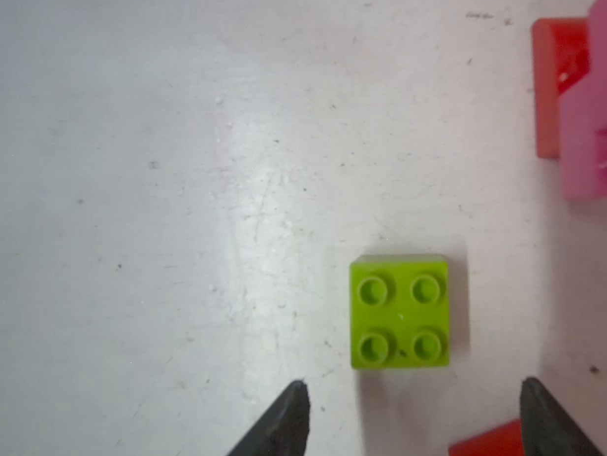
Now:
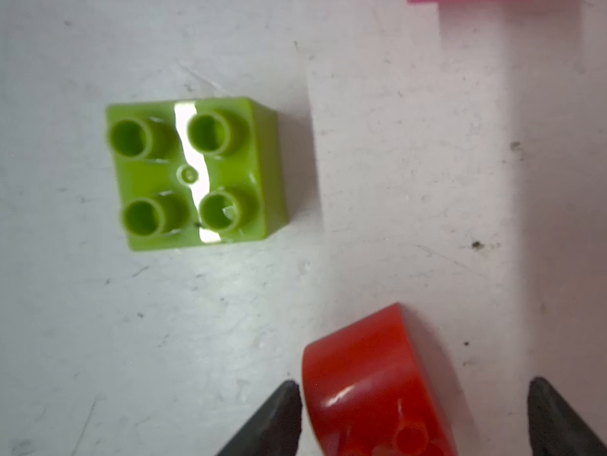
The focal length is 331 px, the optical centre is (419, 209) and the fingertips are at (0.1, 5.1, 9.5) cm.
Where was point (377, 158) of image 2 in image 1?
[515, 294]
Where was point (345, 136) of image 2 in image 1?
[491, 275]
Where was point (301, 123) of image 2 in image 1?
[459, 264]
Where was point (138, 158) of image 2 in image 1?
[376, 306]
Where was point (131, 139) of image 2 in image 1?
[368, 290]
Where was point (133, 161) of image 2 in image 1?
[371, 308]
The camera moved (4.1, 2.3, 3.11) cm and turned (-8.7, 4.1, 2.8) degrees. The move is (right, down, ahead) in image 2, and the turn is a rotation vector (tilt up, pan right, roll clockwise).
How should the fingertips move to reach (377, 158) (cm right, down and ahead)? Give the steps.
Match in image 1: (515, 294)
Lens distortion: small
Without the rotation = (515, 294) rotated by (8.7, -4.1, -2.8) degrees = (490, 237)
Shift in x = 490 − 377 = 113 px
Pixels from centre = 490 − 419 = 71 px
Depth = (focal length × move right − pixels from centre × move ahead) / shift = (331 × 4.1 − 71 × 3.11) / 113 = (1357.1 − 220.81) / 113 = 1136.29 / 113 = 10.1 cm
Right of the camera ≈ -1.3 cm
Down from the camera ≈ -1.4 cm
From the fingertips = (right, down, depth) − fingertips = (-1.3, -1.4, 10.1) − (0.1, 5.1, 9.5) = (-1.4, -6.5, 0.6) cm
Would closing now pinch that exact spot? no
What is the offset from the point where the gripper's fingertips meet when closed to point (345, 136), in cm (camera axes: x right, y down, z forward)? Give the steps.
Match in image 1: (491, 275)
Lens distortion: small
Without the rotation = (491, 275) rotated by (8.7, -4.1, -2.8) degrees = (467, 220)
Shift in x = 467 − 345 = 122 px
Pixels from centre = 467 − 419 = 48 px
Depth = (focal length × move right − pixels from centre × move ahead) / shift = (331 × 4.1 − 48 × 3.11) / 122 = (1357.1 − 149.28) / 122 = 1207.82 / 122 = 9.9 cm
Right of the camera ≈ -2.2 cm
Down from the camera ≈ -2.0 cm
From the fingertips = (right, down, depth) − fingertips = (-2.2, -2.0, 9.9) − (0.1, 5.1, 9.5) = (-2.3, -7.1, 0.4) cm
Would closing now pinch that exact spot? no
